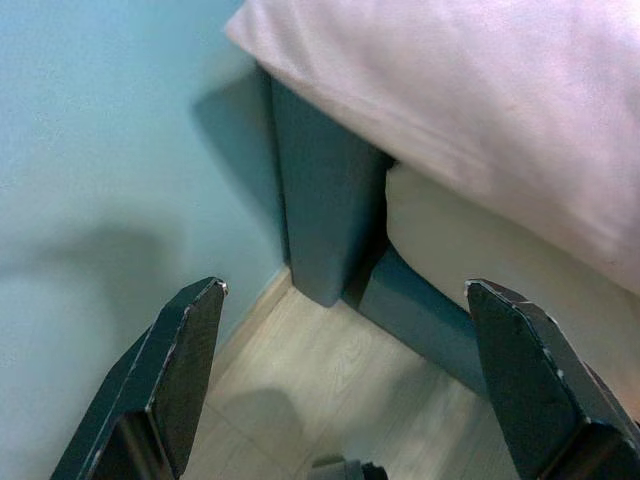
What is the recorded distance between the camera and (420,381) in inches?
26.55

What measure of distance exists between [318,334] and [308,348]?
0.030m

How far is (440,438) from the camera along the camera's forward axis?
632 millimetres

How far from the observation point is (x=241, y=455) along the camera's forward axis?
2.057 ft

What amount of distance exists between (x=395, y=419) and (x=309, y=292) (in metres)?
0.251

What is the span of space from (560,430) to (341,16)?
0.223 m

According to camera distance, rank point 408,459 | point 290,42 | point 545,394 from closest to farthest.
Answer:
point 545,394 < point 290,42 < point 408,459

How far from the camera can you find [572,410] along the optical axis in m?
0.067

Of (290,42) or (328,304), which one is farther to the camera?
(328,304)

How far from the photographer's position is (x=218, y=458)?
62.5 cm

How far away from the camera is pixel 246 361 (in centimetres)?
68.7

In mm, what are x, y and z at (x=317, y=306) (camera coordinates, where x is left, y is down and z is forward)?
(11, 124, 744)

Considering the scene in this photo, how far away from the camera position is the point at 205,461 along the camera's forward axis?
62.3 centimetres

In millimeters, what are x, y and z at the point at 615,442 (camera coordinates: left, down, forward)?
(-45, 32, 63)

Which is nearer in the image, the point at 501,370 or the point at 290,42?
the point at 501,370

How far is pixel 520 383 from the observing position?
0.270 ft

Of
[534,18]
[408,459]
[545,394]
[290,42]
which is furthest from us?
[408,459]

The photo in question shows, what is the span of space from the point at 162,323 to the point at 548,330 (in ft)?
0.253

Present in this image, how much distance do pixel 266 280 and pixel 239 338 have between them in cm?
10.8

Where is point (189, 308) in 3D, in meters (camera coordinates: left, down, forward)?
(0.028, 0.015, 0.086)

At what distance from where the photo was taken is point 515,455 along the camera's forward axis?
81 millimetres

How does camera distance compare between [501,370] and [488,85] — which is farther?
[488,85]

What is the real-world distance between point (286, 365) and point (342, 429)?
0.136 m
